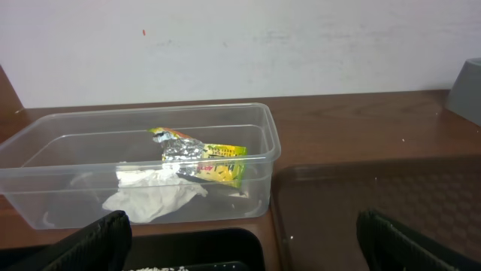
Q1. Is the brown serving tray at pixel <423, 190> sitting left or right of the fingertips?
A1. right

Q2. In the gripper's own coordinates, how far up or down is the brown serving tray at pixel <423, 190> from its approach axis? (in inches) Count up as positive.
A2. -5.4

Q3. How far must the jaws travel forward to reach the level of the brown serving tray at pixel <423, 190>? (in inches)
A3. 7.4

